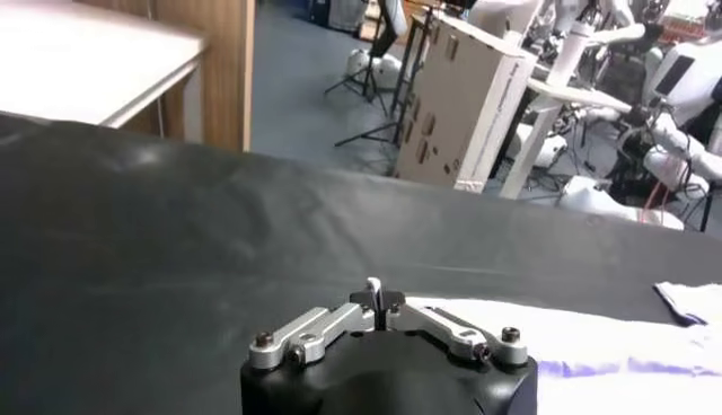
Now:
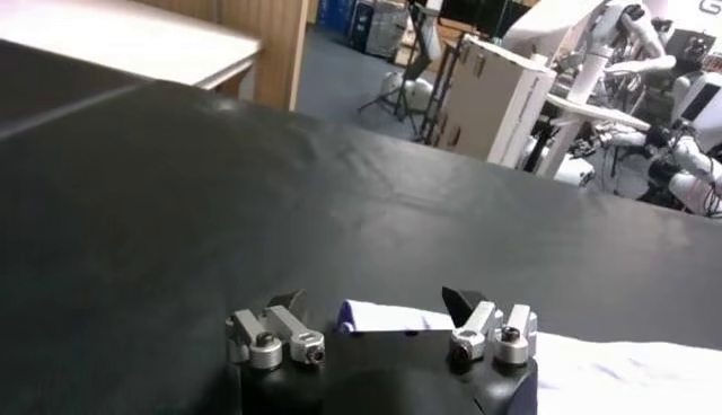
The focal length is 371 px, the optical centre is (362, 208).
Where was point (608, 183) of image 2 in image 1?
[579, 154]
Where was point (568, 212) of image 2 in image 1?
[582, 260]
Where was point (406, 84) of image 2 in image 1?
[373, 62]
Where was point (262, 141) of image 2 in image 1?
[195, 211]
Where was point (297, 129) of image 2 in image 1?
[244, 181]
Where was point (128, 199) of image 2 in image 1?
out of view
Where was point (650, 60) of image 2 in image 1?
[619, 29]
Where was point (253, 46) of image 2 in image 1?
[194, 47]
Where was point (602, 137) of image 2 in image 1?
[577, 113]
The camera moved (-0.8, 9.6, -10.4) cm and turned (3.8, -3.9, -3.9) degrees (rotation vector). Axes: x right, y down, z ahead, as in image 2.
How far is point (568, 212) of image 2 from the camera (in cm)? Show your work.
In image 1: (582, 260)
Lens distortion: small
With the camera's turn undone = (582, 260) rotated by (-3.8, 3.9, 3.9) degrees = (616, 305)
Shift in y = 305 − 212 = 93 px
Pixels from centre = 305 − 208 = 97 px
Depth = (focal length × move down − pixels from centre × move ahead) ÷ shift = (371 × 9.6 − 97 × (-10.4)) ÷ 93 = (3561.6 − (-1008.8)) ÷ 93 = 4570.4 ÷ 93 = 49.1 cm
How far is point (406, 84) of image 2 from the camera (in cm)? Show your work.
In image 1: (373, 62)
Lens distortion: small
With the camera's turn undone = (373, 62) rotated by (-3.8, 3.9, 3.9) degrees = (407, 91)
Shift in y = 91 − 84 = 7 px, too small to triangulate
Estimated depth ≈ 356.4 cm
